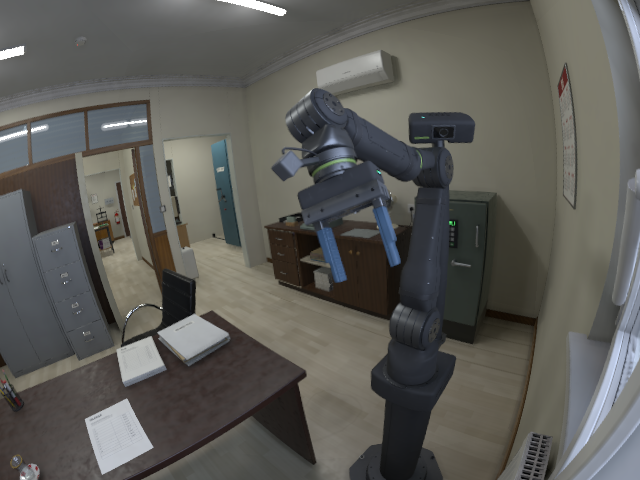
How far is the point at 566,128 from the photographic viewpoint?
37.61 inches

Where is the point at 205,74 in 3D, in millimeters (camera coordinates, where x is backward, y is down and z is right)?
(-3032, -2200, -1522)

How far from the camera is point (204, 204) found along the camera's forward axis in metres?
6.37

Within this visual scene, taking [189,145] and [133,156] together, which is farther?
[189,145]

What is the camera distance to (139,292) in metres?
3.59

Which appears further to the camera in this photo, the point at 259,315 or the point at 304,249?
the point at 304,249

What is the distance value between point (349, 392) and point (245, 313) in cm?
158.2

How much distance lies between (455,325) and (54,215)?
4157mm

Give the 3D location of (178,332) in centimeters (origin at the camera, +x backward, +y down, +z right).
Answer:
(-116.0, 44.1, -67.5)

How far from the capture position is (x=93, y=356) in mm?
2021

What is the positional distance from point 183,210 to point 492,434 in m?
6.68

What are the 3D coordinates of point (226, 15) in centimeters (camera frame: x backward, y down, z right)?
(-173.3, -191.0, -79.5)

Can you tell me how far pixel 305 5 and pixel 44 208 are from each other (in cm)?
334.9

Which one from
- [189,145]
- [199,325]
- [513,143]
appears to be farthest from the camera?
[189,145]

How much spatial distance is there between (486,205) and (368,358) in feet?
4.62

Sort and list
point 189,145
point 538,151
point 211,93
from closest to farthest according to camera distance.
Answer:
point 538,151 < point 211,93 < point 189,145

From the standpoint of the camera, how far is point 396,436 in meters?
0.79

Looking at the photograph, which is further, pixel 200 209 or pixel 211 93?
pixel 200 209

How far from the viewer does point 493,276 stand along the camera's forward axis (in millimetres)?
2133

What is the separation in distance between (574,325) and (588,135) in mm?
648

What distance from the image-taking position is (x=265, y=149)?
12.342 ft

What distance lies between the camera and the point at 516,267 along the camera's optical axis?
6.445ft

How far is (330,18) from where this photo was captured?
6.729 feet
